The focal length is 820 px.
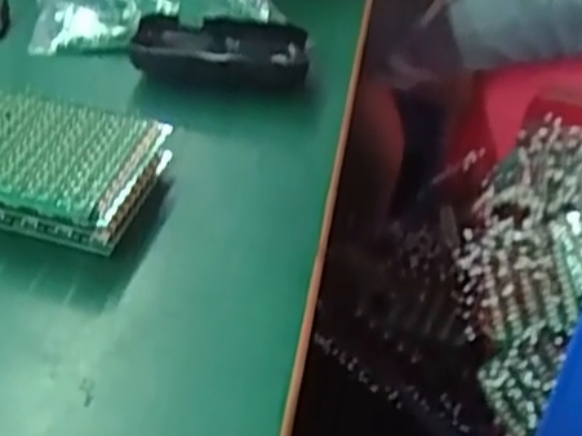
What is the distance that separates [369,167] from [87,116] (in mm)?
771

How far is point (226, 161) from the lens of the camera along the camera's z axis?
1.519 feet

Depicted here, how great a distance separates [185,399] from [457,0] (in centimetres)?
99.8

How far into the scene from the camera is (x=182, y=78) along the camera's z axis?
52.4 centimetres

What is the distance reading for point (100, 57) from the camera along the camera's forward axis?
523mm

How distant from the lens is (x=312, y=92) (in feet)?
1.685

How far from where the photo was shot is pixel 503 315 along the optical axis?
2.573ft

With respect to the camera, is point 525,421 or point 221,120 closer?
point 221,120

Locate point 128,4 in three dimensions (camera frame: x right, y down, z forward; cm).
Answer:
(-11.1, -14.5, 55.5)

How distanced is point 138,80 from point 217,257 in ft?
0.553

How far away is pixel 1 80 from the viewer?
521 mm

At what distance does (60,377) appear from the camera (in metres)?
0.338

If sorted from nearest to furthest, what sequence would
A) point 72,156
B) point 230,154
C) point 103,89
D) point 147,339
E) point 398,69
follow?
point 147,339 < point 72,156 < point 230,154 < point 103,89 < point 398,69

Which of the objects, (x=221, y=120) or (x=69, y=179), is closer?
(x=69, y=179)

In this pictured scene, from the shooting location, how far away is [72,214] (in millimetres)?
372

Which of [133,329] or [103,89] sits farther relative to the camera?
[103,89]

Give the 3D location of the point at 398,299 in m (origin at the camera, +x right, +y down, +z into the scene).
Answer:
(0.110, 0.084, 0.847)

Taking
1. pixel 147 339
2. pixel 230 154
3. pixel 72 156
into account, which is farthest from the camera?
pixel 230 154

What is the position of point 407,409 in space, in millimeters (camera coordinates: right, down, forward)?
(115, 189, 812)

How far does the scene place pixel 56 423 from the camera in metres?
0.319

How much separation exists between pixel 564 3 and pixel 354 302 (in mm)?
583

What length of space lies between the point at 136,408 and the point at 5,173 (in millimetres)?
133

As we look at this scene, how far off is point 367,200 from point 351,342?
14.74 inches
